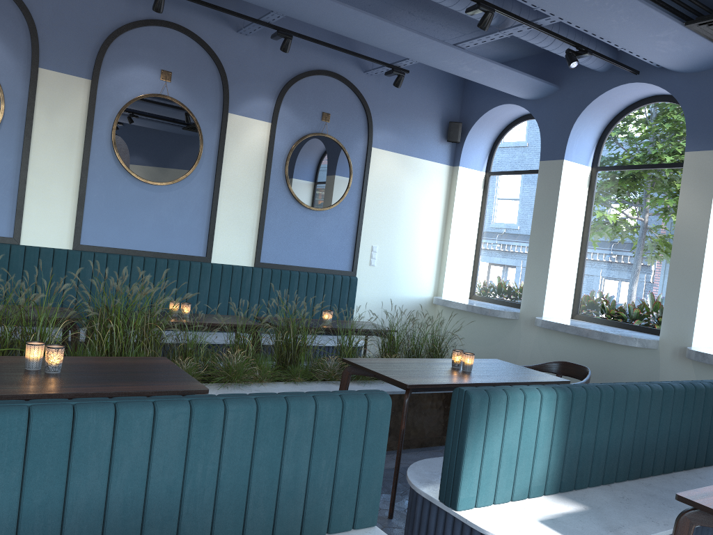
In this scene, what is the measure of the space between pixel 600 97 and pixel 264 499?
5.62 metres

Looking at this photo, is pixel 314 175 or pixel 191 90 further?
pixel 314 175

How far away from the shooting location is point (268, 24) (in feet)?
19.1

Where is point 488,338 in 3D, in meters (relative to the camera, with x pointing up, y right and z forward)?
(-0.83, 1.54, 7.19)

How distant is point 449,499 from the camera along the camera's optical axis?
101 inches

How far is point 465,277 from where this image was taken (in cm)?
811

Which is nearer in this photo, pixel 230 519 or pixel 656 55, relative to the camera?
pixel 230 519

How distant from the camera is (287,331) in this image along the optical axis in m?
4.51

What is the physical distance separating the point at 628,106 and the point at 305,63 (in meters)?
3.45

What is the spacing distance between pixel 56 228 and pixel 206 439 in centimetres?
429

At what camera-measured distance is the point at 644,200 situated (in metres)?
6.26

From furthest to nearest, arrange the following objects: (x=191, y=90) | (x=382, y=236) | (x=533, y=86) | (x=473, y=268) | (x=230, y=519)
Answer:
(x=473, y=268)
(x=382, y=236)
(x=533, y=86)
(x=191, y=90)
(x=230, y=519)

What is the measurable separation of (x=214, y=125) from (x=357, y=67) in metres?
1.87

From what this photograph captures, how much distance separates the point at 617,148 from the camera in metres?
6.57

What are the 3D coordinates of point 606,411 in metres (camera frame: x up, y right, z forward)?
(-0.71, 1.23, 3.04)

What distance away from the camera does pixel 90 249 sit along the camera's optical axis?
563 centimetres

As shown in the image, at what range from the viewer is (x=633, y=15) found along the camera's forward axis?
450 cm

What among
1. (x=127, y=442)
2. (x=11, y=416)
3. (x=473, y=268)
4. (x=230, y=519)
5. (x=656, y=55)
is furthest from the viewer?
(x=473, y=268)

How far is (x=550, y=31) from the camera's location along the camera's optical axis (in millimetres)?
5158

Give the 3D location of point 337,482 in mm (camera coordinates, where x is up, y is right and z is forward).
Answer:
(-763, -68, 2192)

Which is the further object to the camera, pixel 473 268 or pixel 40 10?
pixel 473 268

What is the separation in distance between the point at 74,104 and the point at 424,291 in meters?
4.49

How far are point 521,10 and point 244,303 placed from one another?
3827mm
